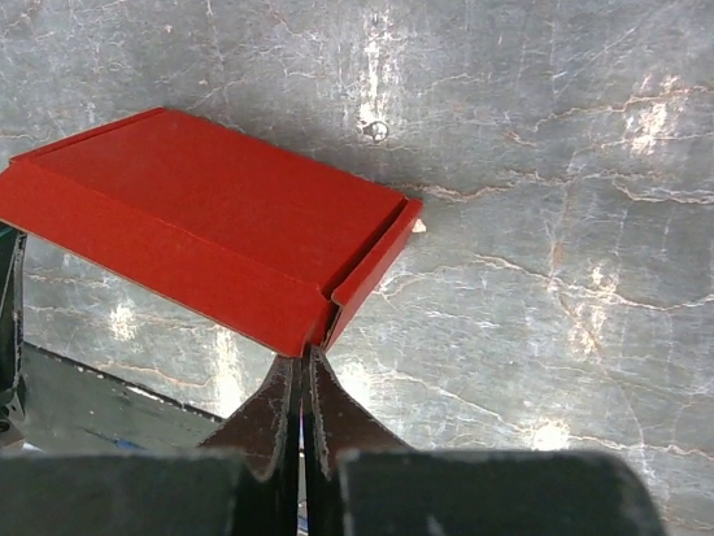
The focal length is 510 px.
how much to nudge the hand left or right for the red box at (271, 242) 0.009 m to the left
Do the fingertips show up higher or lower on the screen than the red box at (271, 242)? lower
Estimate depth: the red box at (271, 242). 0.163 m
